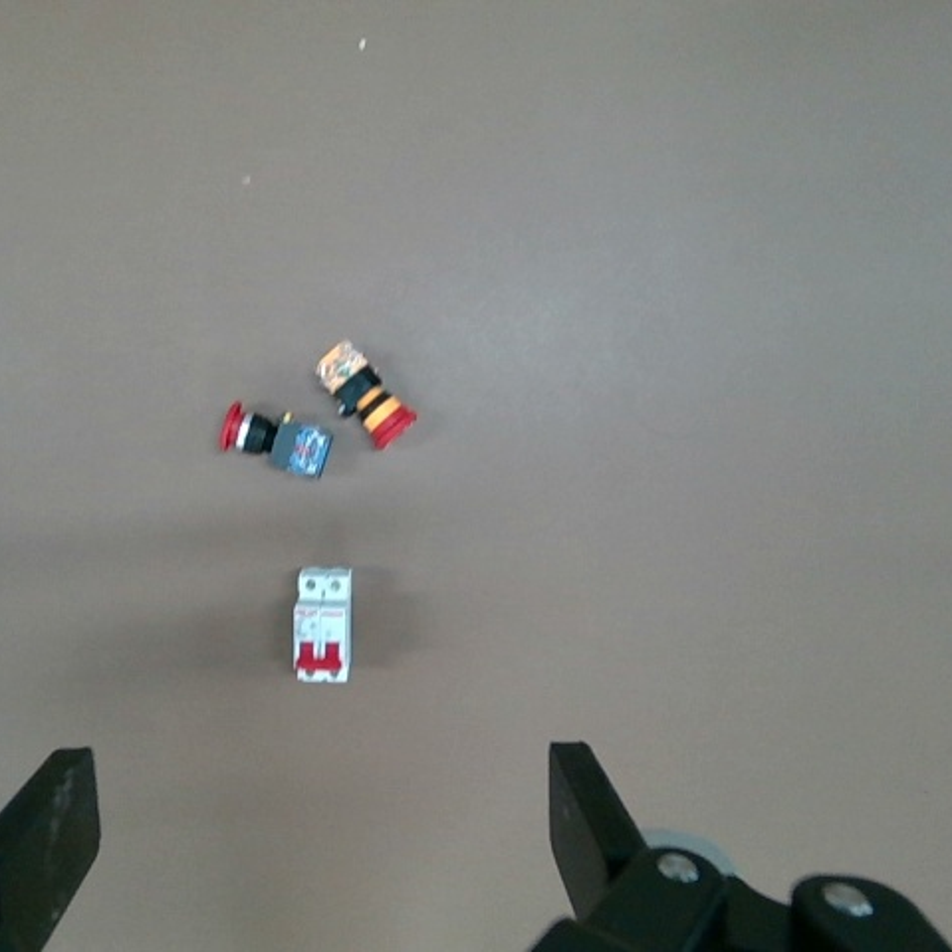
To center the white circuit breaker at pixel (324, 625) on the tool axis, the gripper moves 1.9 cm left and 8.1 cm down.
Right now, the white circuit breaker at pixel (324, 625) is 36.1 cm from the gripper tips.
